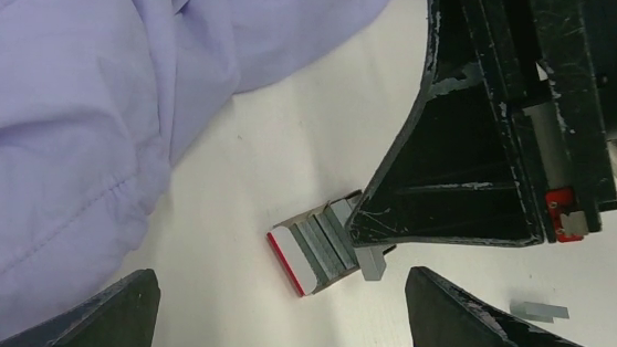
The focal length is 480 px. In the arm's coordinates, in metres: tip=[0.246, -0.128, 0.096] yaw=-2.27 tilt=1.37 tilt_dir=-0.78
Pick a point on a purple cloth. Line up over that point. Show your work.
Purple cloth: at (24, 73)
Spot straight below the gripper: (216, 341)
Error right in the picture ≈ -0.088 m
Error up in the picture ≈ 0.066 m
Picture right, in the arm's axes = (cos(yaw), sin(yaw)) = (cos(-2.27), sin(-2.27)) = (-0.644, -0.765)
Picture up, in the arm's axes = (-sin(yaw), cos(yaw)) = (0.765, -0.644)
Move = error right · picture right + error up · picture up = -0.088 · (-0.644, -0.765) + 0.066 · (0.765, -0.644) = (0.107, 0.025) m
New position = tip + move = (0.246, -0.128) + (0.107, 0.025) = (0.353, -0.103) m
Length of the move = √(0.107² + 0.025²) = 0.110 m
Lined up before moving (within 0.02 m)? 0.110 ≥ 0.02, so no
